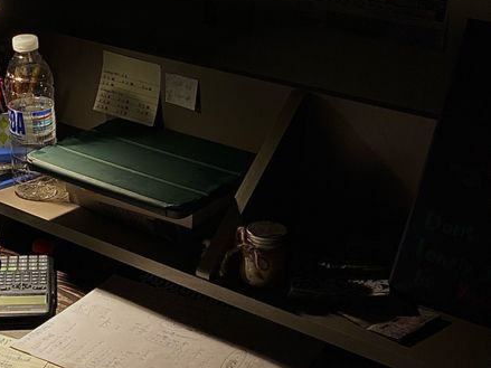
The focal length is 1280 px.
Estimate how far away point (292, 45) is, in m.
1.372
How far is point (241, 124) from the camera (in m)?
1.364
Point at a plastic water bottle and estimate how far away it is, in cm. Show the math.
Pixel: (30, 116)
Edge pixels: (24, 32), (37, 198)
Apparent size = √((37 − 24)² + (198 − 32)²) = 167 px
Real size ≈ 19.1 cm
Distance = focal length × real size ÷ apparent size = 1280 × 19.1 ÷ 167 = 146.4 cm
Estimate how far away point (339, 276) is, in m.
1.259
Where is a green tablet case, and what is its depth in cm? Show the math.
Pixel: (148, 166)
Edge pixels: (29, 156), (242, 177)
Apparent size = √((242 − 29)² + (177 − 156)²) = 214 px
Real size ≈ 22.4 cm
Distance = focal length × real size ÷ apparent size = 1280 × 22.4 ÷ 214 = 134.0 cm
